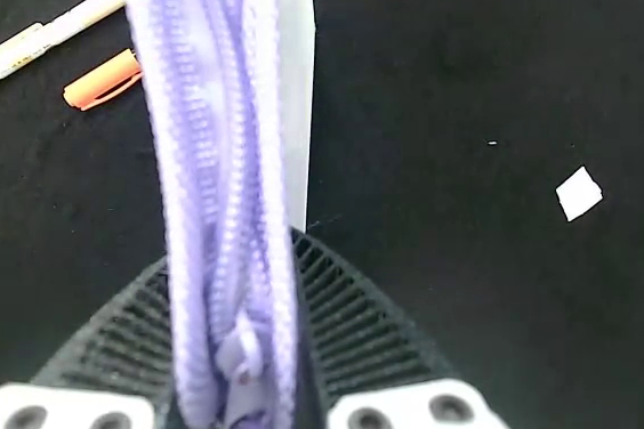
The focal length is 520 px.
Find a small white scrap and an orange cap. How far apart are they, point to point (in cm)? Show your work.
Small white scrap: at (579, 194), depth ≈ 28.5 cm
Orange cap: at (103, 80), depth ≈ 26.3 cm
Difference in the image plane ≈ 26.0 cm
Depth difference = 28.5 − 26.3 = 2.2 cm
Total distance = √(difference in the image plane² + depth difference²) = √(26.0² + 2.2²) = 26.1 cm
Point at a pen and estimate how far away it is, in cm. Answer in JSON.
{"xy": [35, 39], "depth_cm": 26.2}
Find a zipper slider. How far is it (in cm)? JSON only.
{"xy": [238, 350], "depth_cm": 10.1}
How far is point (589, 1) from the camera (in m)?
0.28
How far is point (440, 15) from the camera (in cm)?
27.9
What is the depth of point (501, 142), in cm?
28.2
